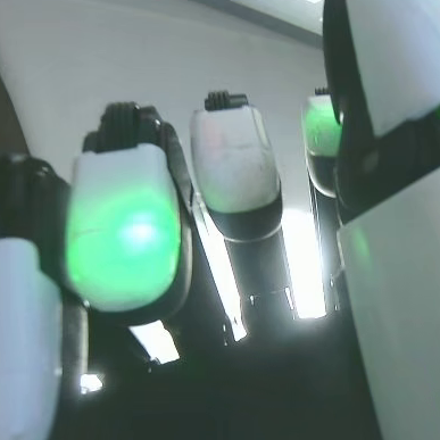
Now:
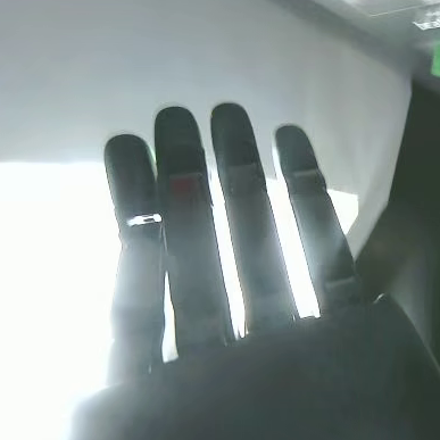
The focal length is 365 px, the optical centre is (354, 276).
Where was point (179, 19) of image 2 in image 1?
[246, 86]
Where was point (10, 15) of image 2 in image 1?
[118, 98]
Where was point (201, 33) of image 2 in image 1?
[265, 95]
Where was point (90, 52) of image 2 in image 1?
[177, 121]
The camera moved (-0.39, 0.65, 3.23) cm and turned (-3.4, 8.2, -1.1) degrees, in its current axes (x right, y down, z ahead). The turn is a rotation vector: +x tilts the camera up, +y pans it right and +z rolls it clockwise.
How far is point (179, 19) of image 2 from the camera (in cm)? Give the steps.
In image 1: (246, 86)
Lens distortion: too large to triangulate
Depth ≈ 30.9 cm
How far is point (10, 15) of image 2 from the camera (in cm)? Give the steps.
In image 1: (118, 98)
Lens distortion: too large to triangulate
Depth ≈ 23.5 cm
